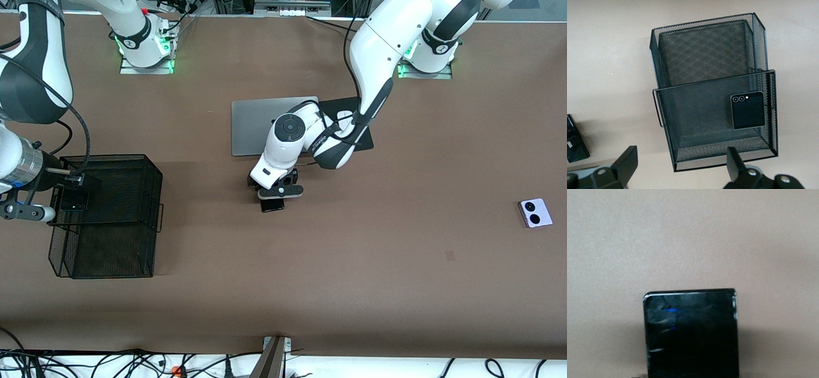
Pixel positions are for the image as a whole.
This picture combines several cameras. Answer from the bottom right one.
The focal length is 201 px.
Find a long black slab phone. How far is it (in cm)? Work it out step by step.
Location: (692, 347)
Edge pixels: (647, 362), (738, 358)
Apparent size = √((738 − 647)² + (362 − 358)²) = 91 px
True size ≈ 6.8 cm
Distance = focal length × true size ÷ apparent size = 201 × 6.8 ÷ 91 = 15.0 cm
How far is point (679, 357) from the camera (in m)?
0.149
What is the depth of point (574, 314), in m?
0.146
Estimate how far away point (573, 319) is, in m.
0.146
